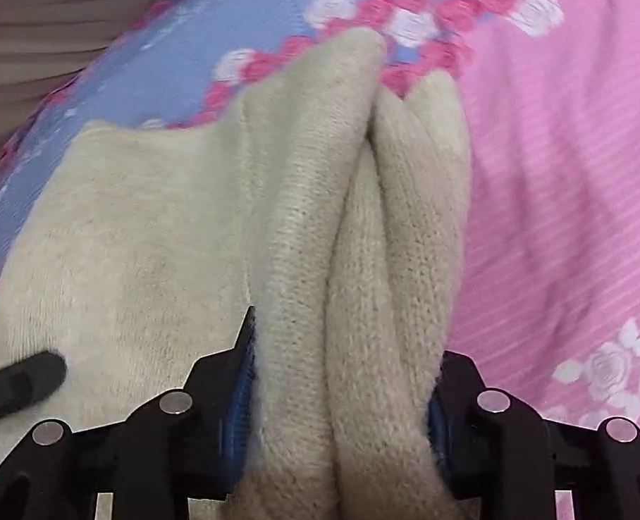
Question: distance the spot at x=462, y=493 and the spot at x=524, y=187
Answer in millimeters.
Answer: 160 millimeters

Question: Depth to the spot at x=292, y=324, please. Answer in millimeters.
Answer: 98 millimeters

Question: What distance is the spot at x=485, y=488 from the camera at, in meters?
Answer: 0.067 meters

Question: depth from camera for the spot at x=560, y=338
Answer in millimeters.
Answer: 168 millimeters

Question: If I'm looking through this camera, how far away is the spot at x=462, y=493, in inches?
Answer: 2.8 inches

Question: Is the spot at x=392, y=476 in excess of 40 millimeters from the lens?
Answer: yes

